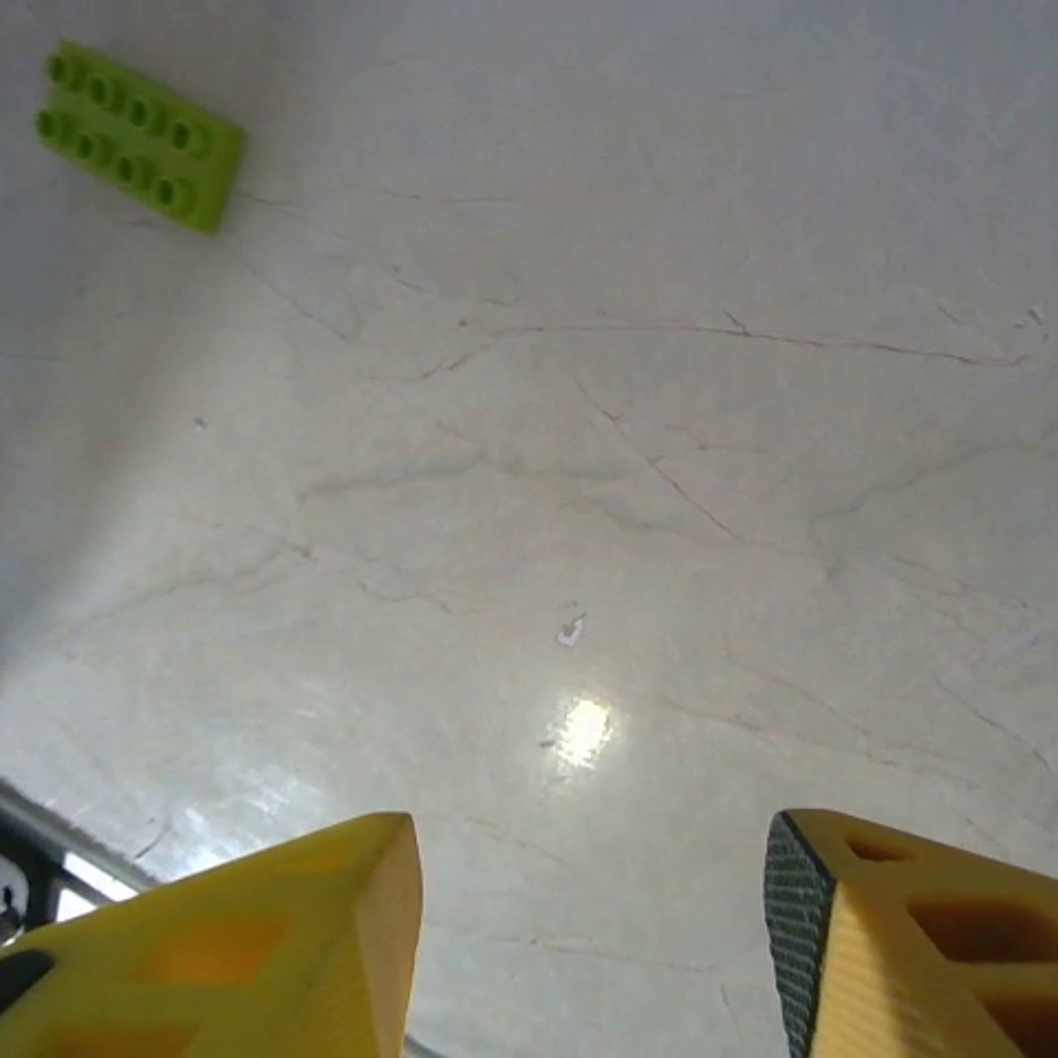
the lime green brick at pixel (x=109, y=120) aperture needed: 0.03 meters
